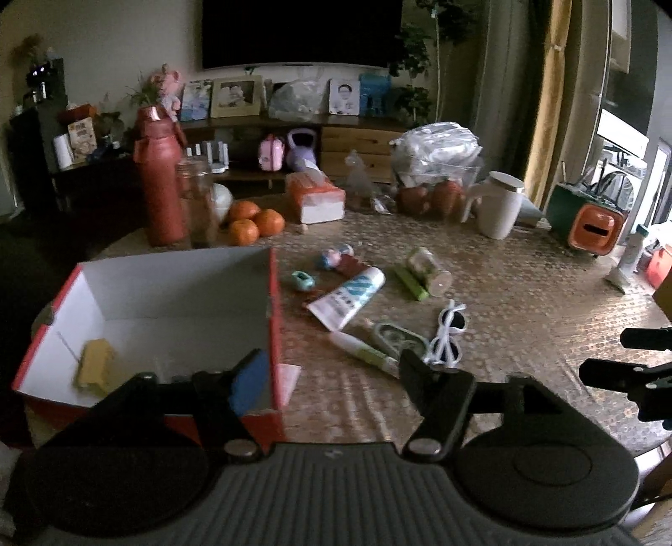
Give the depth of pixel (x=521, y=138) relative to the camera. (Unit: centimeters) 137.5
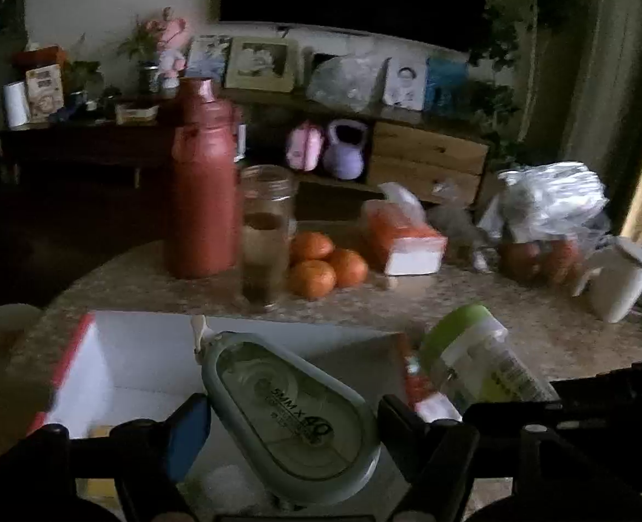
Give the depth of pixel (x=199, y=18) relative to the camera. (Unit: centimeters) 170.7
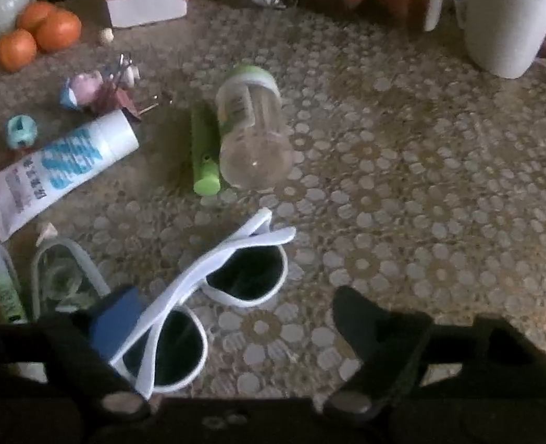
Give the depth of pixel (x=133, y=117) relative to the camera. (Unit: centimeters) 27.3
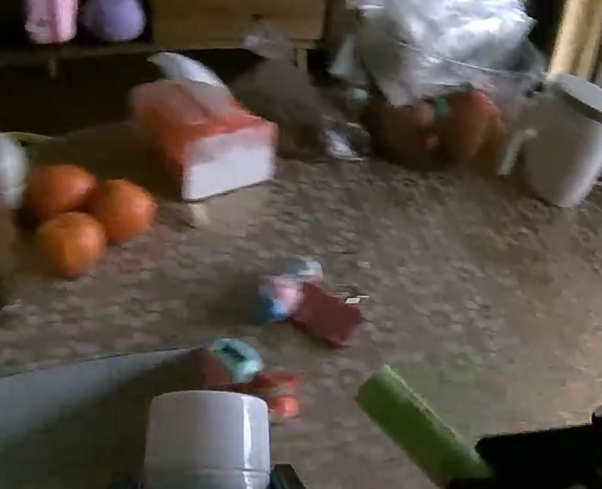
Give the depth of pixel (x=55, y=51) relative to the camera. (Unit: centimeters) 150.3
